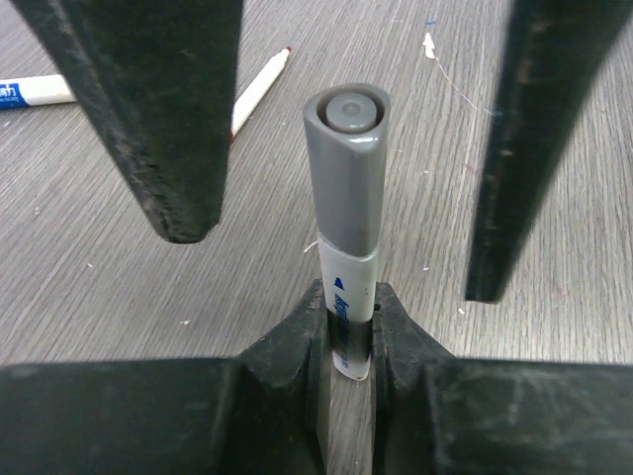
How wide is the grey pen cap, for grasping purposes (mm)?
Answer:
11
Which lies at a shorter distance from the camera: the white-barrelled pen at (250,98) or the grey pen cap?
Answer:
grey pen cap
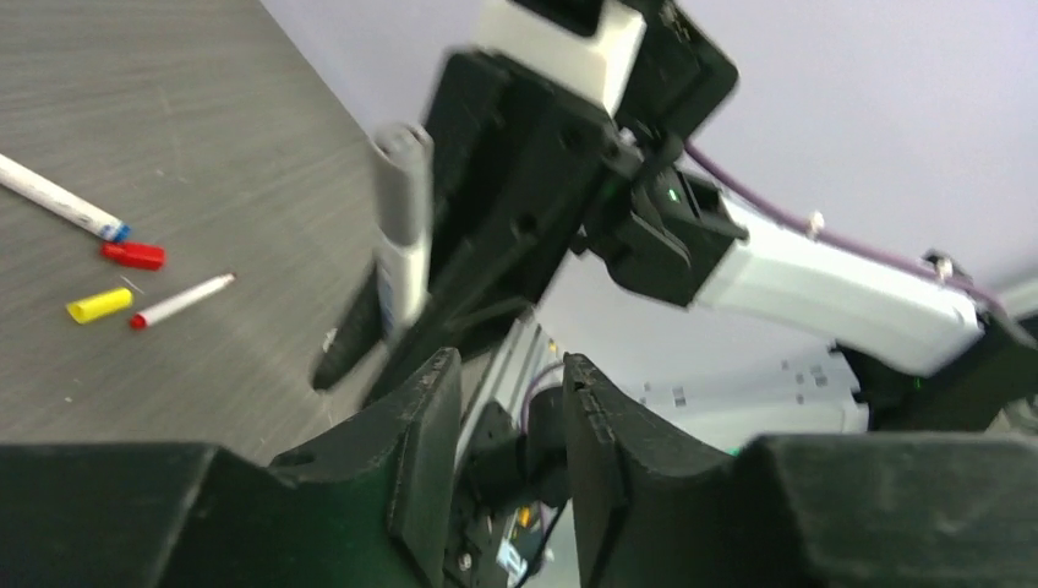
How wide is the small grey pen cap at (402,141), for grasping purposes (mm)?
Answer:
13
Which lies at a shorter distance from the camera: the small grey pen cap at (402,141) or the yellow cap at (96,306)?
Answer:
small grey pen cap
